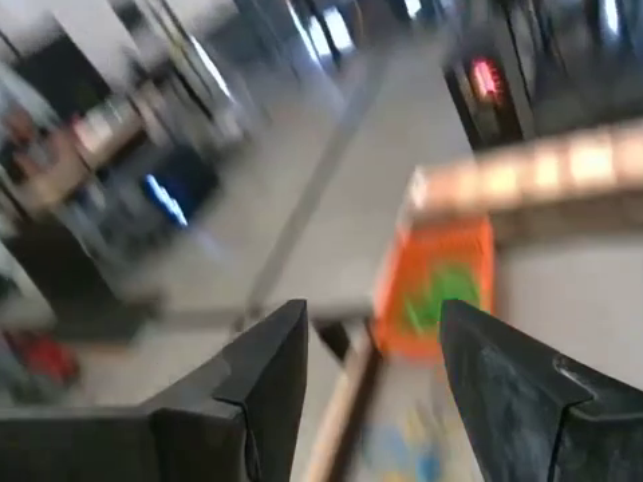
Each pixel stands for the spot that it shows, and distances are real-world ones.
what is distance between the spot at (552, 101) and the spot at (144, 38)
312 centimeters
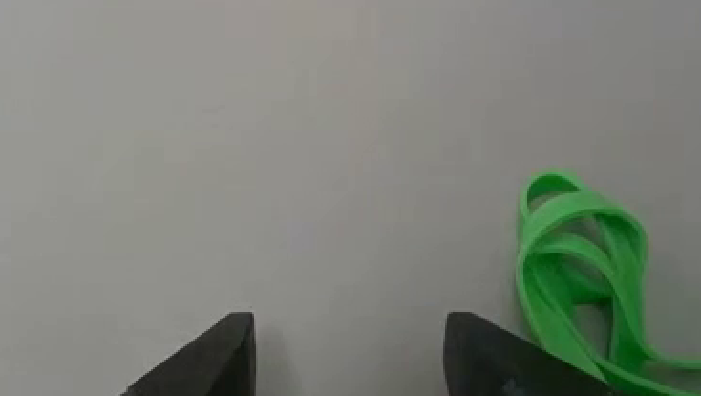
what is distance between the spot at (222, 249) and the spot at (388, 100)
5 centimeters
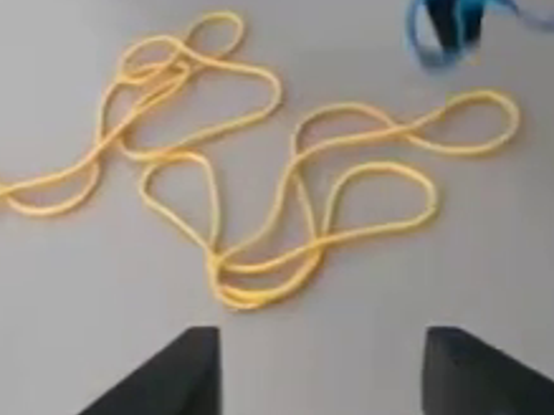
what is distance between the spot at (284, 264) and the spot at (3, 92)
17 centimeters
